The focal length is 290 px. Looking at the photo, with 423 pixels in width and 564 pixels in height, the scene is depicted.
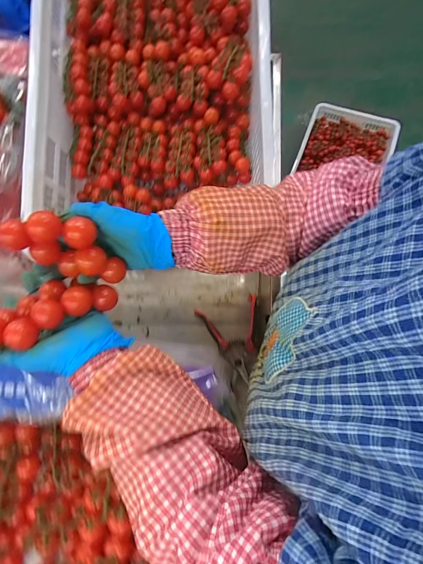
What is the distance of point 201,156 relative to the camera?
23.14 inches

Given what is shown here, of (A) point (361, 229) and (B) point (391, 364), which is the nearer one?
(B) point (391, 364)

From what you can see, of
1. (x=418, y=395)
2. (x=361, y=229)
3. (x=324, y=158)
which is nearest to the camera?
(x=418, y=395)

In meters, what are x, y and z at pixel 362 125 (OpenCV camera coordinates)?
(0.797, -0.830, 1.591)

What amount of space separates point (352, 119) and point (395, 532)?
1.891 metres

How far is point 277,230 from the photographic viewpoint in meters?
0.317

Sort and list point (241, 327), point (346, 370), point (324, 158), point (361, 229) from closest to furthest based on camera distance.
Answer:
point (346, 370), point (361, 229), point (241, 327), point (324, 158)

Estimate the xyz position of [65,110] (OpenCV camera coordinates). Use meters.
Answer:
(-0.301, -0.353, 0.596)

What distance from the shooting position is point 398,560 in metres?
0.115

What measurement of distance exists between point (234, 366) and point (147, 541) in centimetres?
34.2

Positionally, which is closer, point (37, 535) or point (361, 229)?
point (361, 229)

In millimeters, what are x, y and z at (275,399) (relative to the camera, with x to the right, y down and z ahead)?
(48, 90, 226)

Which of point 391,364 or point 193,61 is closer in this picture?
point 391,364

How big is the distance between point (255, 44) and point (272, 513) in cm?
73.5

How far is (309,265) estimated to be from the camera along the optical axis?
0.286 metres

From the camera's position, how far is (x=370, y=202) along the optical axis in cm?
28.7

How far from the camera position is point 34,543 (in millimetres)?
346

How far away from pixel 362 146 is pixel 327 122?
229 mm

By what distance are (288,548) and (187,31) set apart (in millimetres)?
782

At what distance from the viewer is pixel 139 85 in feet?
1.904

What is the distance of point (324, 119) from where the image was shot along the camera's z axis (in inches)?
63.18

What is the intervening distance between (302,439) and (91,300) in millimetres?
223

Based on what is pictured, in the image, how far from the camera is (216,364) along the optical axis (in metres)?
0.547
